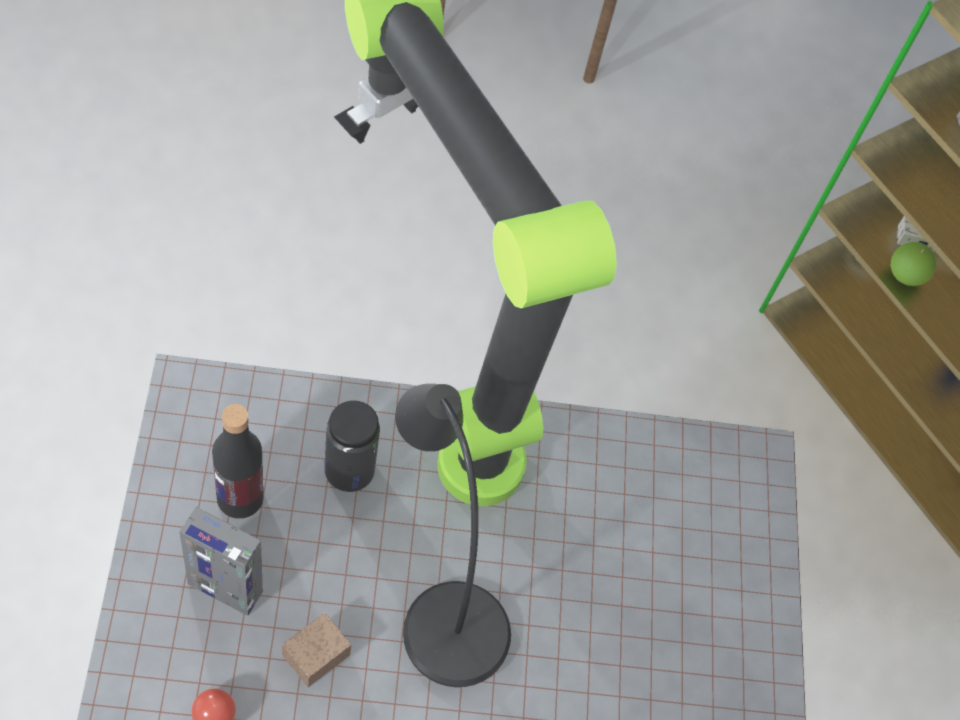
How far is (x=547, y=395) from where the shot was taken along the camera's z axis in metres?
2.974

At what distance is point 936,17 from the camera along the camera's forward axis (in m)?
2.323

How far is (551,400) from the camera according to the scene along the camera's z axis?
297.0cm

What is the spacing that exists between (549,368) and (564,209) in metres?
1.598

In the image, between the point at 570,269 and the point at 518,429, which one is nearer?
the point at 570,269

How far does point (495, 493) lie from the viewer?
1.865m

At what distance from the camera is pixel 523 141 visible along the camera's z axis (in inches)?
129.86

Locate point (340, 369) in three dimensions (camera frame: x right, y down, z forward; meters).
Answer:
(-0.287, 0.020, 2.947)

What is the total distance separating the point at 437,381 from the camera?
9.711 ft

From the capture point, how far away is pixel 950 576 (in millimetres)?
2878

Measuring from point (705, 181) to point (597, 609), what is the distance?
167.8cm

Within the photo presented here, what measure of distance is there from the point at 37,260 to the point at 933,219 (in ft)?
5.866

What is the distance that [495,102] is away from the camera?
3346mm

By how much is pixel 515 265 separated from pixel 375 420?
1.438 ft

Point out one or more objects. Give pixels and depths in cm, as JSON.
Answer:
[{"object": "box", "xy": [222, 560], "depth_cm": 165.5}, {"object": "jar", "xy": [351, 446], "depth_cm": 176.2}]

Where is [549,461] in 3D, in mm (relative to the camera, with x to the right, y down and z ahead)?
(94, 137, 1936)

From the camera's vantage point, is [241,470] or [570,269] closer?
[570,269]

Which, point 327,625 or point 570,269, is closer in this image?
point 570,269
